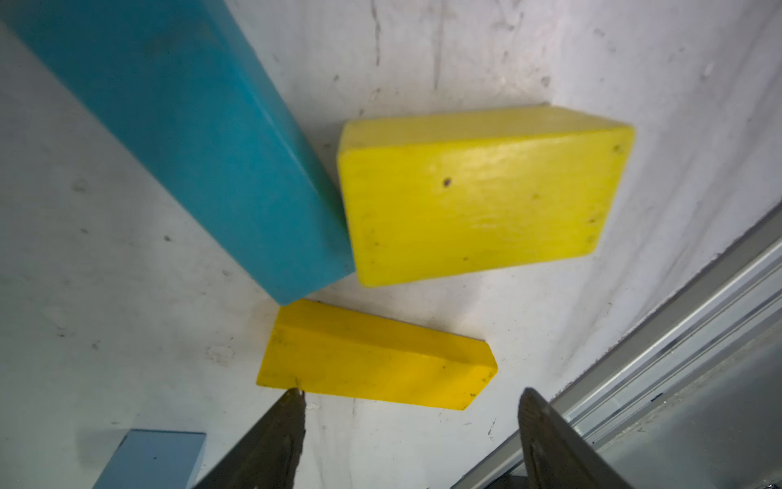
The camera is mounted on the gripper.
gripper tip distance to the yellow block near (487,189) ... 8 centimetres
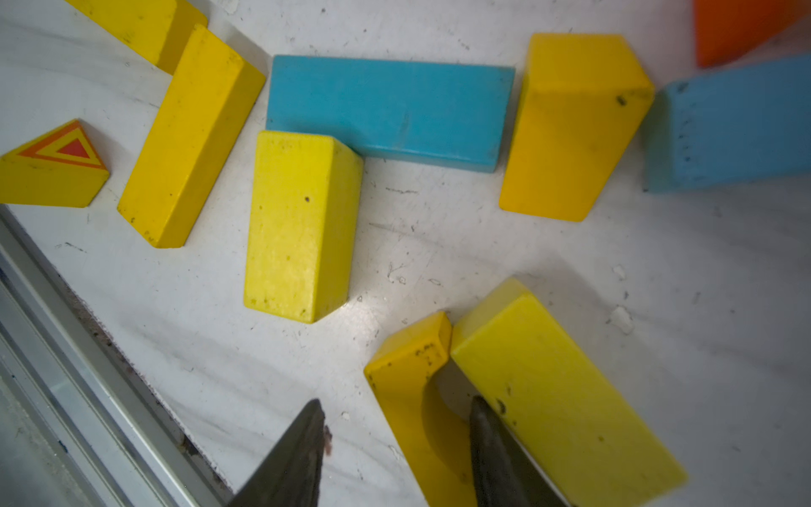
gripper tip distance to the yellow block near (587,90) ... 10 centimetres
